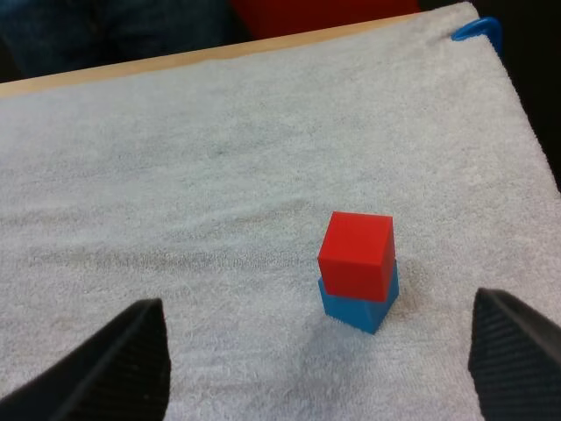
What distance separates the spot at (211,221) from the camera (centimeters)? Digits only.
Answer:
47.8
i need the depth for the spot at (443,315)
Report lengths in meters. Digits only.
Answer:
0.367
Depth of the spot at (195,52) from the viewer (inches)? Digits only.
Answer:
28.3
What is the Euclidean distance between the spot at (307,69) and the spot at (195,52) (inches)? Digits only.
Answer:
7.1
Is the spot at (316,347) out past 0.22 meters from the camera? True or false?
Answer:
True
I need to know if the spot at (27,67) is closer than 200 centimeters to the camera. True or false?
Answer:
True
